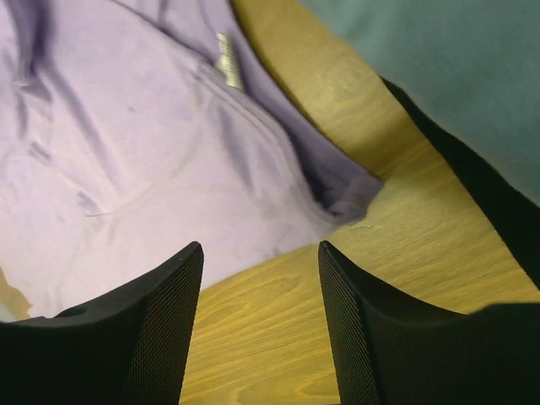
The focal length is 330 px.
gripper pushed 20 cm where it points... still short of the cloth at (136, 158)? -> Nope
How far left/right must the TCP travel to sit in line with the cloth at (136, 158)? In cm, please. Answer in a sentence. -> The TCP must translate sideways to align with the cloth at (136, 158), by 10.0 cm to the left.
